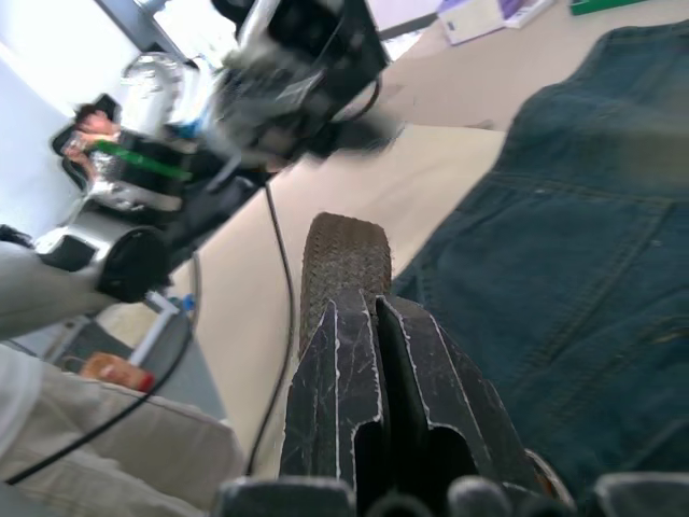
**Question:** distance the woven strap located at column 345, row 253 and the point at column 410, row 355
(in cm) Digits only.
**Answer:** 6.5

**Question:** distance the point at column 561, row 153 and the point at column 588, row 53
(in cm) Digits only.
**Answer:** 16.3

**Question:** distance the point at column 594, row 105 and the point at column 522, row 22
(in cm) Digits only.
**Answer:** 26.2

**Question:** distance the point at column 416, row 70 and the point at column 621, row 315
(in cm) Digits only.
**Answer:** 52.2

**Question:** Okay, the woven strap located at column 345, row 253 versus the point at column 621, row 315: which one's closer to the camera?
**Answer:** woven strap located at column 345, row 253

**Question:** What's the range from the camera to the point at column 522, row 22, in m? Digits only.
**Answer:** 0.531

